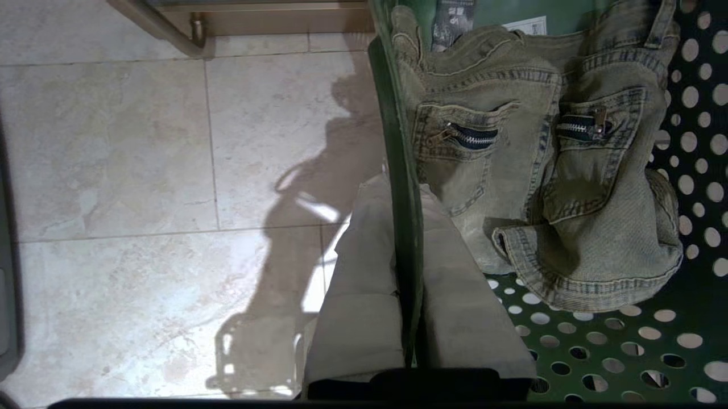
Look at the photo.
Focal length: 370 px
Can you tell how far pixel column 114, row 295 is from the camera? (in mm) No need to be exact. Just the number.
758
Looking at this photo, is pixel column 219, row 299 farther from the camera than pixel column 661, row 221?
Yes
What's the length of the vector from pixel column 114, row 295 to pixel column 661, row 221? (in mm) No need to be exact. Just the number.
904
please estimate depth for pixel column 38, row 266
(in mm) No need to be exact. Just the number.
744
